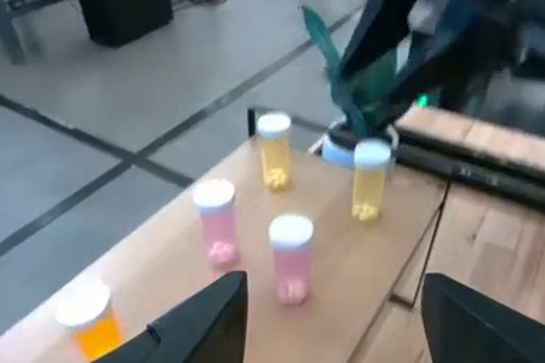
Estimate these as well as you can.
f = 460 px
The remaining forward travel before the fingers are even with the white ribbed cap located at (373, 149) is 252 mm.
The TCP must translate sideways to align with the white ribbed cap located at (373, 149), by 44 mm right.
The lateral shift required before the jaws line up with the yellow medicine bottle located at (273, 125) is 35 mm left.
In this image, the depth of the yellow medicine bottle located at (273, 125) is roughly 374 mm.
